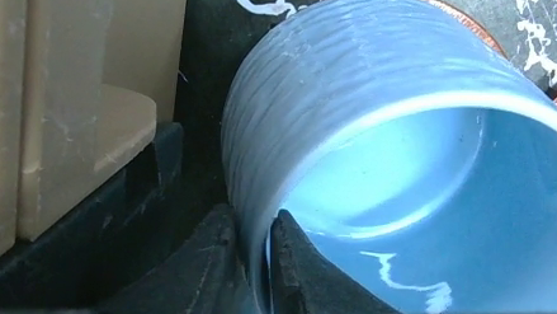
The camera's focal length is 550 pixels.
How long is a straight line from the fingertips to the light blue mug at pixel 416,167 in centimetres?
=> 6.4 cm.
